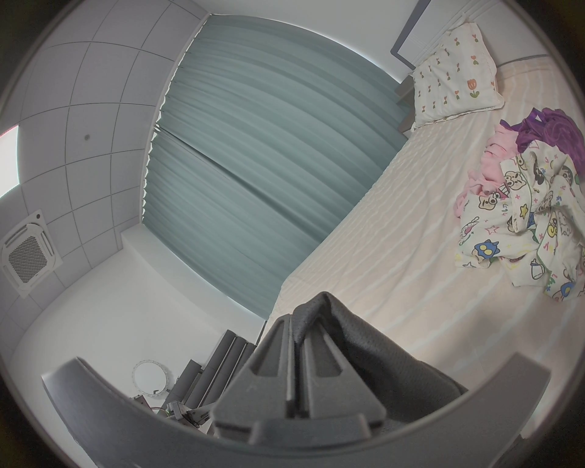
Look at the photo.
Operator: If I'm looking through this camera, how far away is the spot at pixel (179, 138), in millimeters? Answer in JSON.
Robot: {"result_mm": 1436}
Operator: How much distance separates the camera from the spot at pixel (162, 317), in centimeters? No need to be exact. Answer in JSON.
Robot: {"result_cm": 175}
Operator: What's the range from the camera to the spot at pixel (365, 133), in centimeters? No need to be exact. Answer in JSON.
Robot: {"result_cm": 111}
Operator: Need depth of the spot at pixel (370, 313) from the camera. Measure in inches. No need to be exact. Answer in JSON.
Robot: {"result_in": 15}
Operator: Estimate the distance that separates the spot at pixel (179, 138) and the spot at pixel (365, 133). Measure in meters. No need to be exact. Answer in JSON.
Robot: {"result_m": 1.98}
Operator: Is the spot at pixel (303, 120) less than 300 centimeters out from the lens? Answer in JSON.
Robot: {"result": true}
